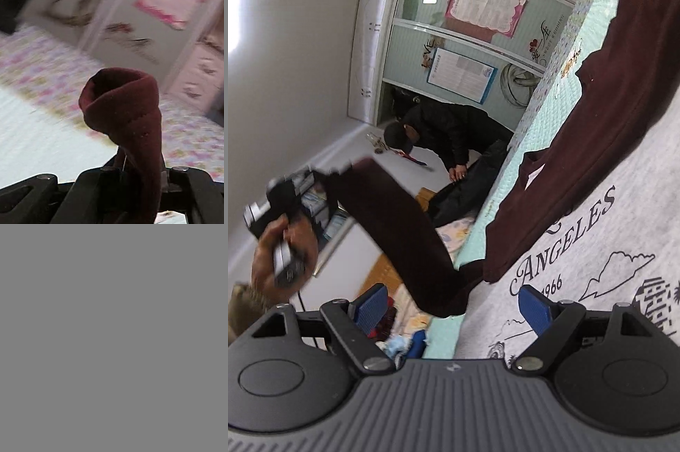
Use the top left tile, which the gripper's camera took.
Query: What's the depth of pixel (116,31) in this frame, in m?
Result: ~2.240 meters
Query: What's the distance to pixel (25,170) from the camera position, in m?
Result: ~0.550 meters
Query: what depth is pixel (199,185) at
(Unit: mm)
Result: ~89 millimeters
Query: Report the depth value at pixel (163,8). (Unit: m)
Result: ~2.138 meters
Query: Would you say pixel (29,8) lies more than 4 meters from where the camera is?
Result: no
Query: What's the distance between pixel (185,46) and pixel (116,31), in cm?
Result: ~56.9 centimeters
